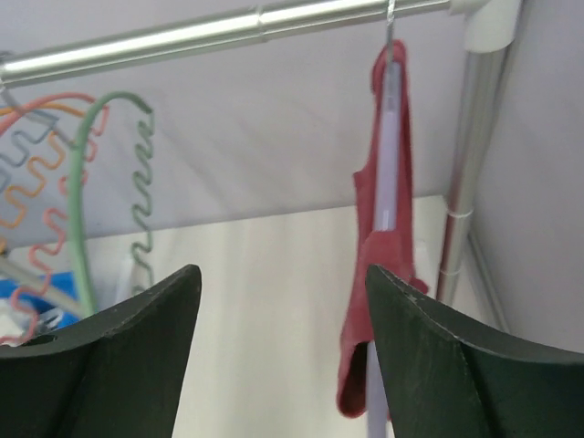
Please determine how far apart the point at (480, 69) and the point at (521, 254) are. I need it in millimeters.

428 millimeters

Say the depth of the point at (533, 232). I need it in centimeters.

49.9 centimeters

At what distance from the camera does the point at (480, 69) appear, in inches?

8.6 inches

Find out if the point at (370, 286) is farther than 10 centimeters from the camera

yes

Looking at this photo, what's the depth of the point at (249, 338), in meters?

0.669 meters

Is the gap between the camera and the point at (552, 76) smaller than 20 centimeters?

no

